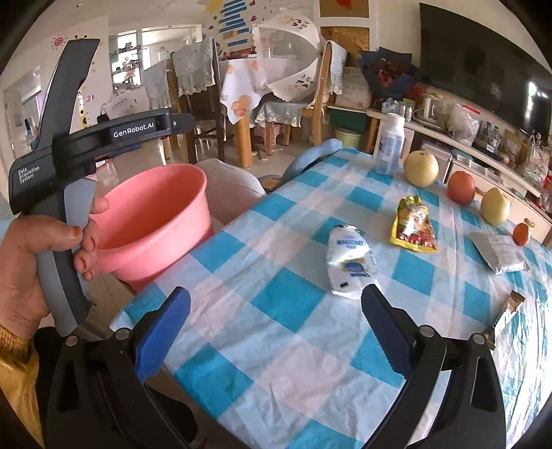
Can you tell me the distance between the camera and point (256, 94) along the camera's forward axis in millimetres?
1124

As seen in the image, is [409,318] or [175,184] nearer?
[409,318]

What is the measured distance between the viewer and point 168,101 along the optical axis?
1.20m

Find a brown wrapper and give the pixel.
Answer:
(507, 311)

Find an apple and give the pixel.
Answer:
[461, 188]

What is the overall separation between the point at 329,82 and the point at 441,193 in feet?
3.75

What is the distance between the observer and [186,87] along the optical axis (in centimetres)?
106.1

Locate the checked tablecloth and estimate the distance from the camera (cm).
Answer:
(276, 276), 22.2 cm

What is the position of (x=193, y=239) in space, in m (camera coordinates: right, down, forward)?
(-0.108, 0.013, 0.257)

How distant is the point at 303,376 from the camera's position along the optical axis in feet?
0.46

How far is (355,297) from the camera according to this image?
0.20 meters

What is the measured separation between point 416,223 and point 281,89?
1.21 metres

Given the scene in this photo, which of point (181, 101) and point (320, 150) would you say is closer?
point (320, 150)

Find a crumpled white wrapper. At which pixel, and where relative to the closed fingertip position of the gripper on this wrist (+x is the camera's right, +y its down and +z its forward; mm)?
(348,262), offset (74, -1, 86)

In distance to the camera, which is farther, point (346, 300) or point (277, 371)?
point (346, 300)

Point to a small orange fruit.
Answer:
(520, 233)

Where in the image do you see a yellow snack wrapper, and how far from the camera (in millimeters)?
(412,225), 250 millimeters

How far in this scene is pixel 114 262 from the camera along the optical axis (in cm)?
17.5

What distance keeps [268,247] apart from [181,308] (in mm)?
165

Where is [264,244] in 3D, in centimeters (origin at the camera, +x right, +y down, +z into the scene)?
(-1.6, 1.9, 25.8)

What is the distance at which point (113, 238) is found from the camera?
288mm

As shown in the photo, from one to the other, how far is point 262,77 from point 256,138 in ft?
2.32

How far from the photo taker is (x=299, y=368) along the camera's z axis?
0.484ft
